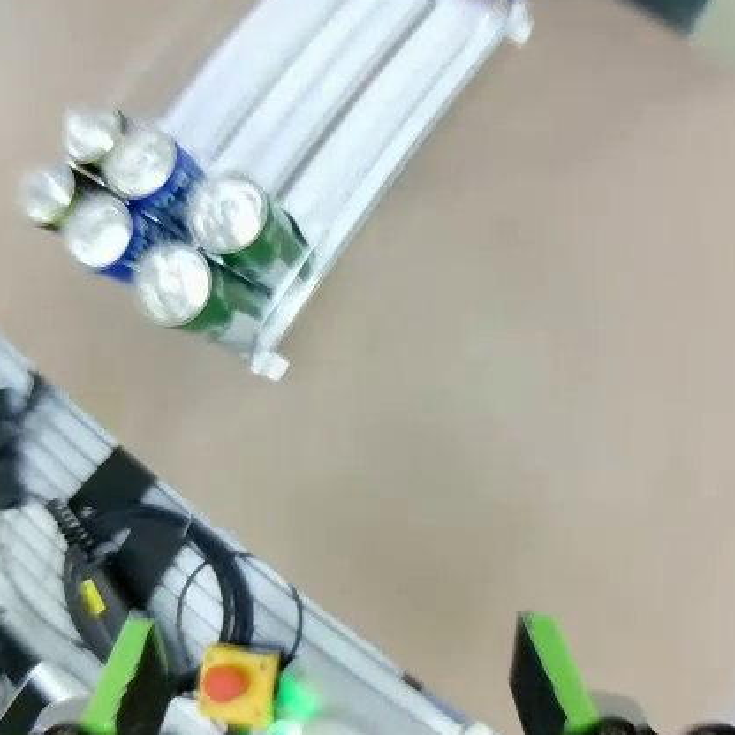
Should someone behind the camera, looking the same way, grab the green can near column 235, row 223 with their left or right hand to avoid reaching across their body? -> left
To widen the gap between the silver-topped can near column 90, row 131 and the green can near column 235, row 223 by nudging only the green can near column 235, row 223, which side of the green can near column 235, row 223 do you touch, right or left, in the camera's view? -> left
